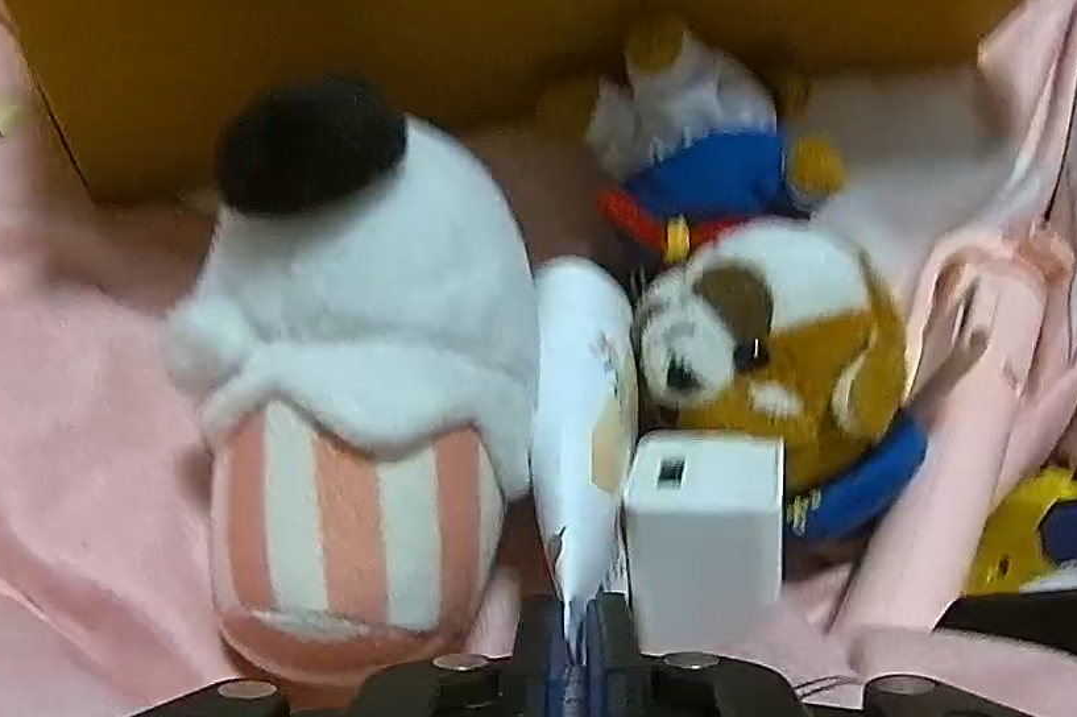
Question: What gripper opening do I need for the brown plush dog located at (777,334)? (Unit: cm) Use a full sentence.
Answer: The breadth of the brown plush dog located at (777,334) is about 6.5 cm.

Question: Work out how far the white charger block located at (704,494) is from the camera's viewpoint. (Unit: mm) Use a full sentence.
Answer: From the lens, the white charger block located at (704,494) is about 204 mm away.

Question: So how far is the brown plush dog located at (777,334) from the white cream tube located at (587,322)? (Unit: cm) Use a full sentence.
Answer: In the real scene, the brown plush dog located at (777,334) and the white cream tube located at (587,322) are separated by 4.4 cm, point to point.

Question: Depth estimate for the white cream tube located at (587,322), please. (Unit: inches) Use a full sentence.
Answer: The distance between the lens and the white cream tube located at (587,322) is 9.0 in.

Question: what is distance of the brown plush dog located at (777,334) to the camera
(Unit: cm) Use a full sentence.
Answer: From the viewpoint of this photo, the brown plush dog located at (777,334) is 22.2 cm away.

